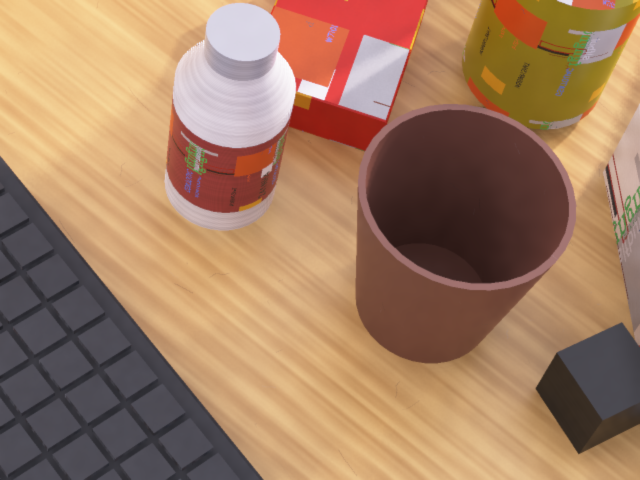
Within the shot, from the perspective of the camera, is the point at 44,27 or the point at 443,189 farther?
the point at 44,27

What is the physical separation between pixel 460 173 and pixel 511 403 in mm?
103

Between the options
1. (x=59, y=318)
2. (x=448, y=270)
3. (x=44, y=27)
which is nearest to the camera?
(x=59, y=318)

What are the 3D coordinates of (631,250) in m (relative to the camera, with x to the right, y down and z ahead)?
(0.143, 0.005, 0.688)

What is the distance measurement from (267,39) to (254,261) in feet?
0.383

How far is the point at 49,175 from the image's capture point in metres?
0.684

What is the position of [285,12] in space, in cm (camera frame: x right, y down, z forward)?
(-1.7, -10.9, 71.8)

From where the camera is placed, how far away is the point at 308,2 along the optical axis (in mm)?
723

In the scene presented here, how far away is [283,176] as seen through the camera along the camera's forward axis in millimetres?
702

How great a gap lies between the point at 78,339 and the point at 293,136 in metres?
0.155

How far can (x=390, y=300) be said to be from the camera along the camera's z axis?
2.021ft

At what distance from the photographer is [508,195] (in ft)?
2.123

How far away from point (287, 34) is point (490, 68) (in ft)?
0.322

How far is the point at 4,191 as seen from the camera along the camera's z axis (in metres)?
0.660

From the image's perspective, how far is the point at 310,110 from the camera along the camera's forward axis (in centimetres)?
70.1

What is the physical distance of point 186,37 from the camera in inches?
29.03

